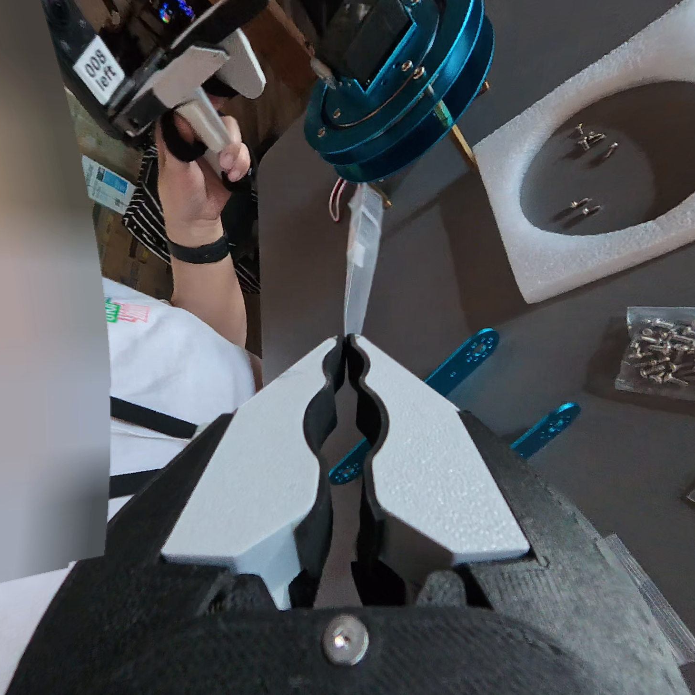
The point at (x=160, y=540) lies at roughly 6.5 cm from the camera.
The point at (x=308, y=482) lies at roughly 7.5 cm from the camera.
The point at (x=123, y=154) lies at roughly 331.5 cm from the camera.
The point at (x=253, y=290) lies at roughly 195.2 cm from the camera.
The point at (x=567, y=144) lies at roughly 22.4 cm from the camera.
